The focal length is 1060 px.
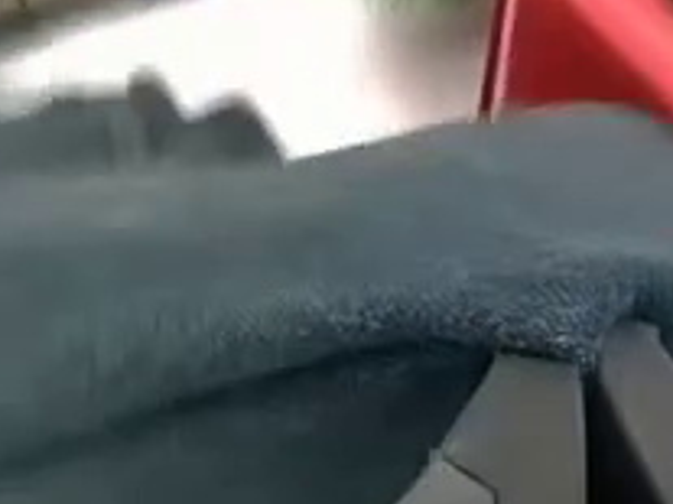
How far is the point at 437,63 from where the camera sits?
55.7cm

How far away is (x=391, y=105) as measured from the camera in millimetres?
542

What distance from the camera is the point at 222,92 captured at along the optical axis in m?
0.54

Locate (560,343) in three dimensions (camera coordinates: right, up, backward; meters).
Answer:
(0.021, -0.009, -0.098)

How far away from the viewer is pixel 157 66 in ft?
1.81

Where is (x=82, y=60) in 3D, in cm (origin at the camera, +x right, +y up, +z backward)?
(-12.8, 9.9, -55.3)

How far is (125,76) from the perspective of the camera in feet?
1.80

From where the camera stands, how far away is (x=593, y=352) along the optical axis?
94mm

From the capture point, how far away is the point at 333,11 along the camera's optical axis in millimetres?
575

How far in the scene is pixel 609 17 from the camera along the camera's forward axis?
29.0 centimetres

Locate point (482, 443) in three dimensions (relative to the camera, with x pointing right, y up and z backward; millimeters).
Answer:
(11, -14, -77)

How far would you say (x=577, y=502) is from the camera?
0.07 metres
